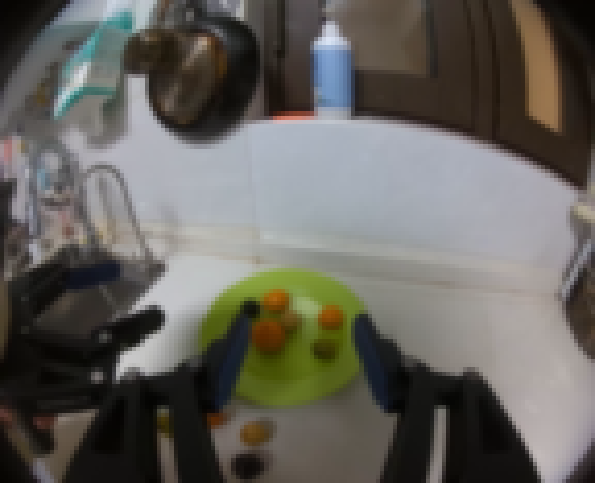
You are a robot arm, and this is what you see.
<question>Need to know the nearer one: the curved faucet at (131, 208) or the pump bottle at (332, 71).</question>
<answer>The pump bottle</answer>
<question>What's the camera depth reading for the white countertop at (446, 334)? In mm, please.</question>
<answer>267 millimetres</answer>
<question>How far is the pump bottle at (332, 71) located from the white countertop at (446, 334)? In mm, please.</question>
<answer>401 millimetres</answer>
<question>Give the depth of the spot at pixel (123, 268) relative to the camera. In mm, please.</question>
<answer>435 millimetres</answer>
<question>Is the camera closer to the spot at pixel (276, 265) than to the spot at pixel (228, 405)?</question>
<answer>No</answer>
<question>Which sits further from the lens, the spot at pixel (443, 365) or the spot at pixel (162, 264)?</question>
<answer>The spot at pixel (162, 264)</answer>
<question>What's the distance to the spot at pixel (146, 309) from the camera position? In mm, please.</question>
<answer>114 millimetres</answer>
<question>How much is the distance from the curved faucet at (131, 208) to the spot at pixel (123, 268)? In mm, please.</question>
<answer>198 millimetres</answer>
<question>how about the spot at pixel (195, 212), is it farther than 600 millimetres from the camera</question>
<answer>No</answer>
